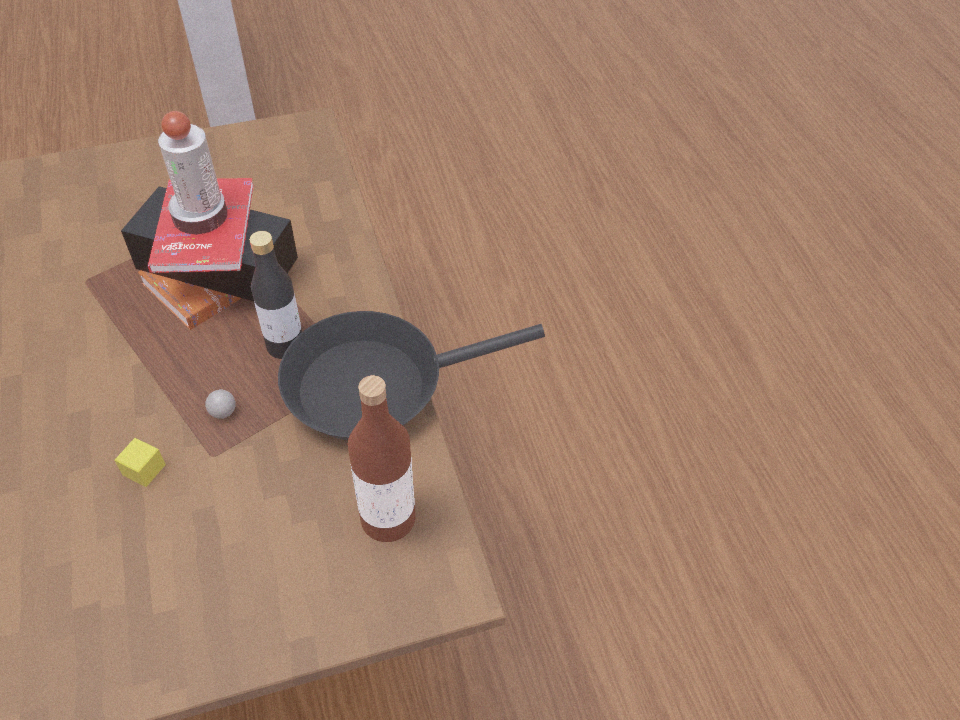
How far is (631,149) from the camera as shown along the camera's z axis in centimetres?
298.6

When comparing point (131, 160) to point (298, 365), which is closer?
point (298, 365)

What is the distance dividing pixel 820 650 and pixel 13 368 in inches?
65.39

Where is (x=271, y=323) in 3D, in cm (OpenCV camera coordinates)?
(-31.2, -5.5, 135.7)

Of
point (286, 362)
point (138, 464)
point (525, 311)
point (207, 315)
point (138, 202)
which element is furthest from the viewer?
point (525, 311)

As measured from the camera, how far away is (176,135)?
1283 millimetres

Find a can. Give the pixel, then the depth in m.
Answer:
(191, 171), 1.321 m

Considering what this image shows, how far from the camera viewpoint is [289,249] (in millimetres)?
1482

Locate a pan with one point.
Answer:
(365, 350)

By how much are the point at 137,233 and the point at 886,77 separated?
2.846 m

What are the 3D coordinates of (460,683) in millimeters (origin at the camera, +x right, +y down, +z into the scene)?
(-40, 671, 1879)

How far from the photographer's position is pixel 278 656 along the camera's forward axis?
3.702 ft

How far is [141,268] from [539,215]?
1.511 metres

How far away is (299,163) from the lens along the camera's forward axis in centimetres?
172.1

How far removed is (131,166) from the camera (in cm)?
170.6

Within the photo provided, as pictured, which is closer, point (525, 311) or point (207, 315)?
point (207, 315)

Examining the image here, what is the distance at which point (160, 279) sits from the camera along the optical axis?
1.486 m

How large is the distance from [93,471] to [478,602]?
581 millimetres

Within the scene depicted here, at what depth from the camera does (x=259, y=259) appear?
4.179 feet
